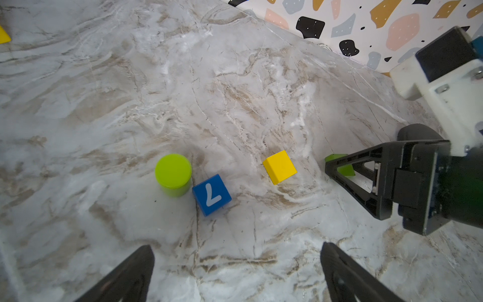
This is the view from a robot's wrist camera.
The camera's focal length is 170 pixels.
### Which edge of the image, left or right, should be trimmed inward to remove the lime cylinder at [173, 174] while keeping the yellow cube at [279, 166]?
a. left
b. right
a

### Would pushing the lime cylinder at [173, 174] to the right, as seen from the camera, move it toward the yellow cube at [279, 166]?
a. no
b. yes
b

